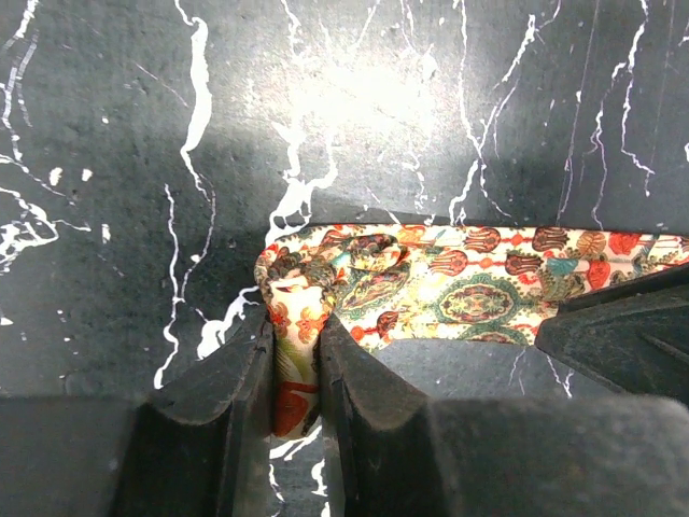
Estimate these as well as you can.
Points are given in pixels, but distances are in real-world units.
The spot at (x=284, y=456) and the spot at (x=609, y=324) sit about 150 millimeters from each other.
Looking through the camera, the spot at (x=426, y=153) is about 201 millimeters away.
From where the picture was taken, the spot at (x=284, y=456) is about 221 millimeters away.
The camera's distance to the spot at (x=235, y=284) is greater than its distance to the spot at (x=191, y=407) by 127 millimeters.
